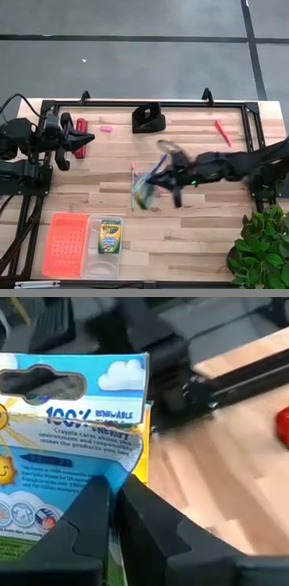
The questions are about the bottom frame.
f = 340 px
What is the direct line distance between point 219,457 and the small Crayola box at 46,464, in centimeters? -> 43 centimeters
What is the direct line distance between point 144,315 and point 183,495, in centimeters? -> 28 centimeters
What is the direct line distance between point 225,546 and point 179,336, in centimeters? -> 49 centimeters
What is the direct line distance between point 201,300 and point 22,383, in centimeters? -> 371 centimeters
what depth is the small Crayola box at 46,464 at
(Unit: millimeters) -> 108 millimeters
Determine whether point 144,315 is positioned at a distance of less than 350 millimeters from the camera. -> no
